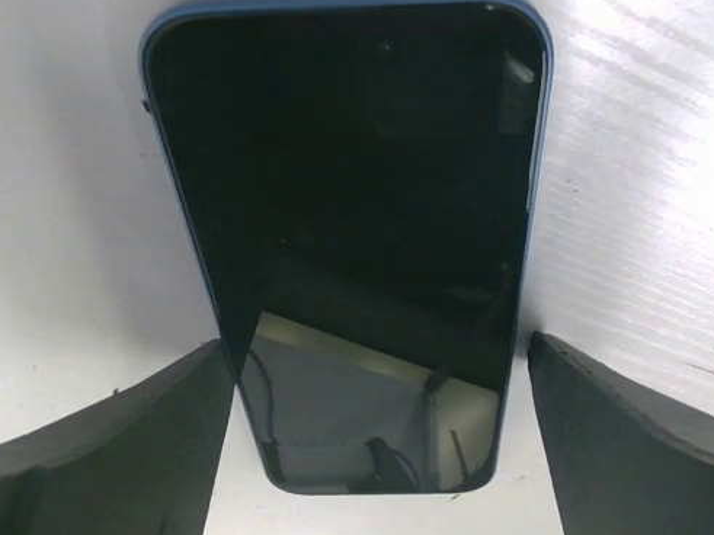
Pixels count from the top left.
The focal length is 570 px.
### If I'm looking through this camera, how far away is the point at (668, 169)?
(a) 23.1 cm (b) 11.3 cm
(b)

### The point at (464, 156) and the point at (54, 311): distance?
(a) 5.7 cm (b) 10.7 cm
(b)

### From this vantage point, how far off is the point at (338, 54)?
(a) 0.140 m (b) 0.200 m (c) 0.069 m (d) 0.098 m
(d)

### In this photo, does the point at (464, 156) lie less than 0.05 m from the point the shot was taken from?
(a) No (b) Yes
(a)

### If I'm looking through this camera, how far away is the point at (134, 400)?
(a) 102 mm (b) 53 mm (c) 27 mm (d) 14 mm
(a)

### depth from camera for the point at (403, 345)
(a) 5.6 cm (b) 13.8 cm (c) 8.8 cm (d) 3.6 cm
(b)

